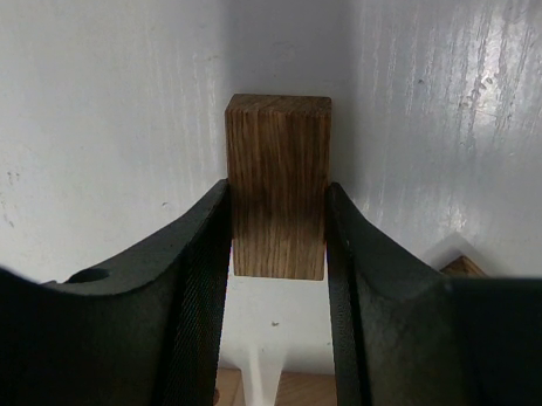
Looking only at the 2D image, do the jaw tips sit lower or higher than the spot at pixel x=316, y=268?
Higher

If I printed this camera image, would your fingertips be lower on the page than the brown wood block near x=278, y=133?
Yes

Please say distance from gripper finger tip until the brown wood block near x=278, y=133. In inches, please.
Approx. 1.1 in

